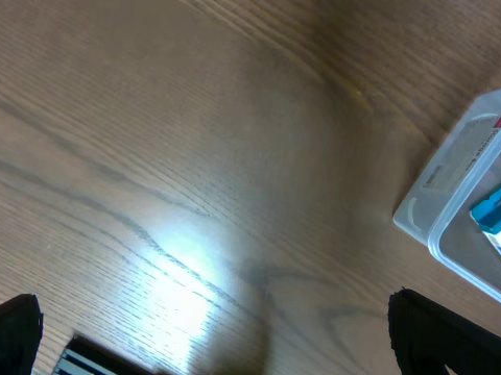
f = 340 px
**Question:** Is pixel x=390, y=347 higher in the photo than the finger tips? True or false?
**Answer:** False.

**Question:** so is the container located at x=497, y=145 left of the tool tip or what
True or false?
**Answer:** false

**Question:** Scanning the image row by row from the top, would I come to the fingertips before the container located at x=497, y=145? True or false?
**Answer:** False.

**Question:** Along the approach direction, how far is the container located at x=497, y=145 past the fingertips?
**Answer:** 0.177 metres along the approach axis.

